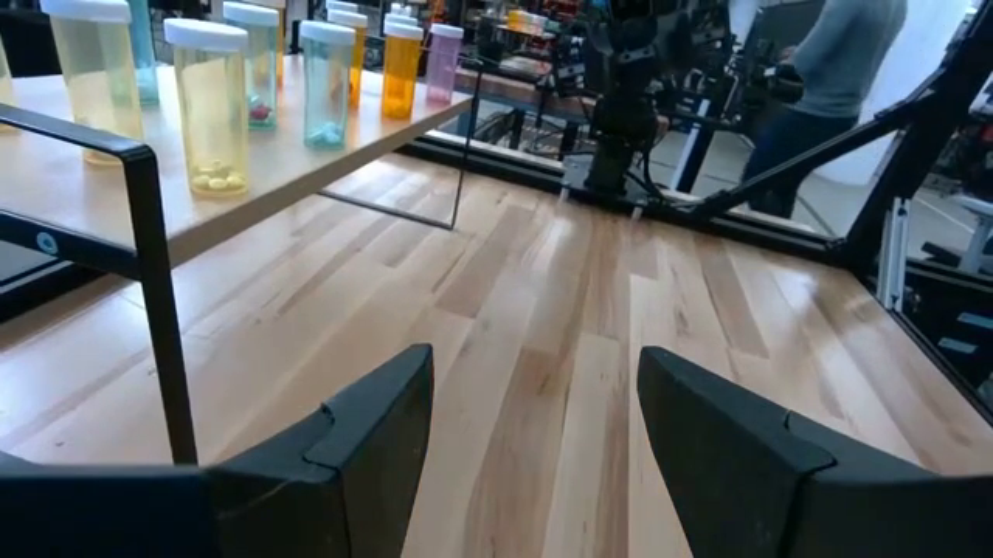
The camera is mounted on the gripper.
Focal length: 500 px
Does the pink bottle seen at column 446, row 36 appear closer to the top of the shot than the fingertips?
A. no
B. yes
B
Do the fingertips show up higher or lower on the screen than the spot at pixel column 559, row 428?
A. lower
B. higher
B
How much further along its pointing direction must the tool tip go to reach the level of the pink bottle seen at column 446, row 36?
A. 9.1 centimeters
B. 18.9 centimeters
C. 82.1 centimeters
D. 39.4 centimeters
D
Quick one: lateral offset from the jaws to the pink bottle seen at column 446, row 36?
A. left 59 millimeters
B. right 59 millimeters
A
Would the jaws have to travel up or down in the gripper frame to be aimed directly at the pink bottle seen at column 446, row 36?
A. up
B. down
A
